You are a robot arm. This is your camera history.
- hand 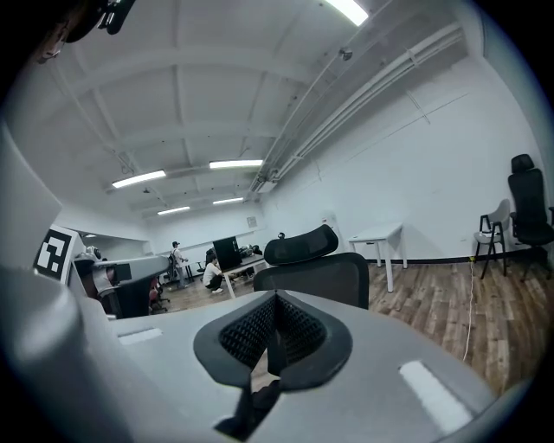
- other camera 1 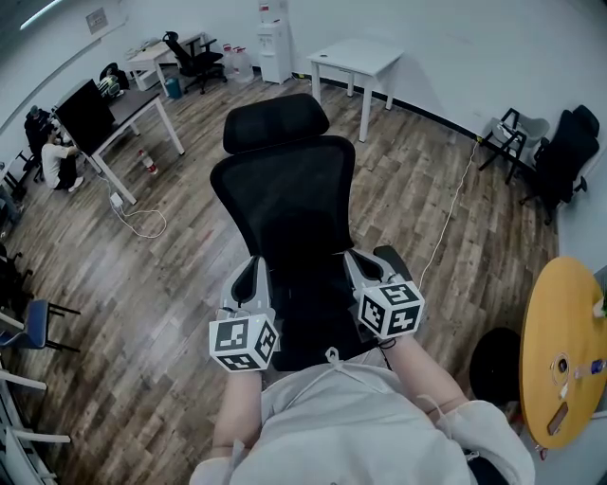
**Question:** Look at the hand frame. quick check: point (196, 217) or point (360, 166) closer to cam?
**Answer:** Point (360, 166)

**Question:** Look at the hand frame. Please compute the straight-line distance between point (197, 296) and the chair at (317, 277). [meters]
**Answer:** Approximately 3.72 meters

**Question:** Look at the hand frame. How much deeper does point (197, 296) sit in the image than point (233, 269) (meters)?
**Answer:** Approximately 0.96 meters

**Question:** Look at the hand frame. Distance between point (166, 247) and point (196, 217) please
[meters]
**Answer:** Approximately 1.81 meters

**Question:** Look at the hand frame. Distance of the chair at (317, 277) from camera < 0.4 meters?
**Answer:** Nope

